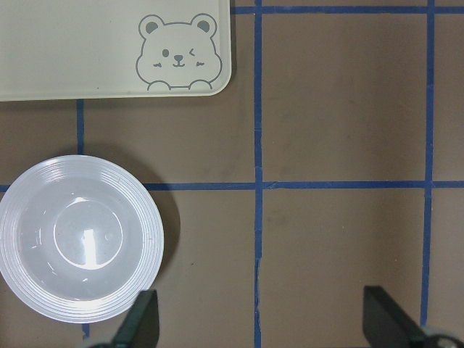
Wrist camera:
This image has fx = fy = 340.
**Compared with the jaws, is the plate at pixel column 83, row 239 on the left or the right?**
left

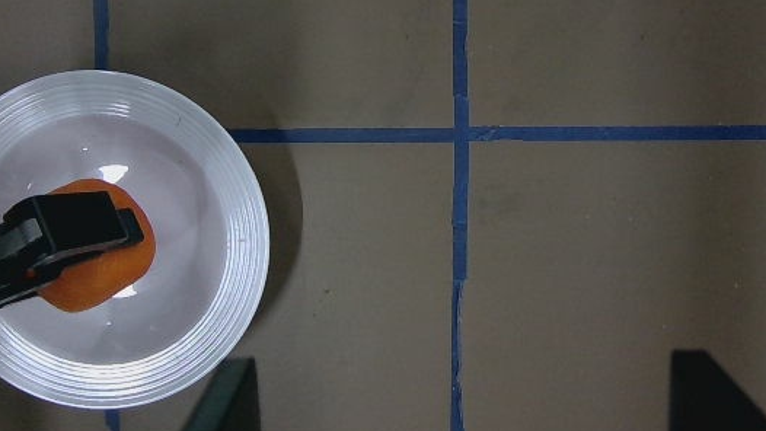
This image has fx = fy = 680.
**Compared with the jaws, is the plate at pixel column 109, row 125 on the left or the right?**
left

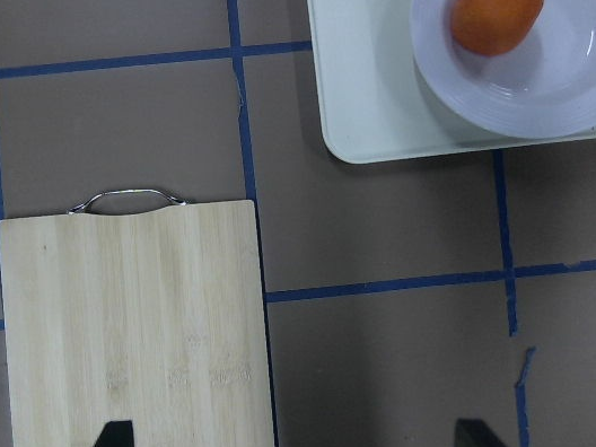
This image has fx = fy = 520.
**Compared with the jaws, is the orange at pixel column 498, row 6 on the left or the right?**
right

